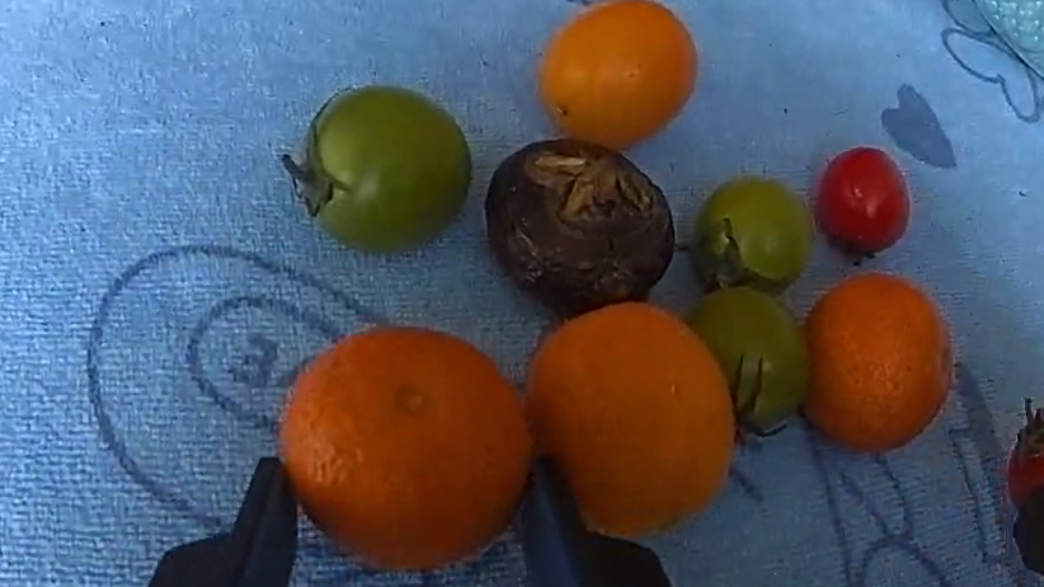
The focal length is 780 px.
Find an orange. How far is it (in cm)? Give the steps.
Position in the image: (405, 435)
Endpoints: (325, 352), (490, 541)
Apparent span = sqrt((490 - 325)^2 + (541 - 352)^2) = 251 px
Real span: about 3.8 cm
Depth = focal length * real span / apparent span = 780 * 3.8 / 251 = 11.8 cm
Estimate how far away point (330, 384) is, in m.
0.114
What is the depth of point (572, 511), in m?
0.104
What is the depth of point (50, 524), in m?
0.125
